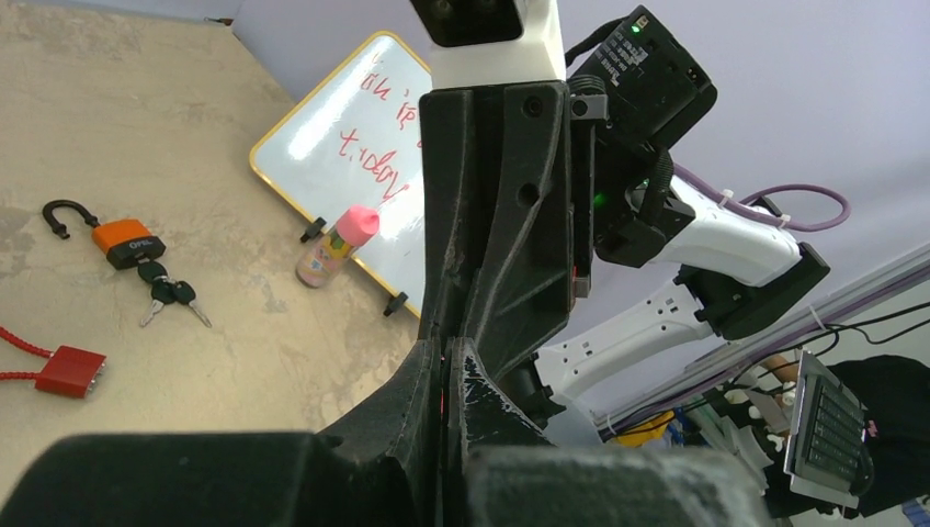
Which way should the gripper move sideways to bump into the key at column 185, row 295, right or left, from the camera's view?

Left

If this photo were placed immediately to the right of another photo, would the padlock at column 131, row 246 be closer to the join than to this photo's outer edge?

Yes

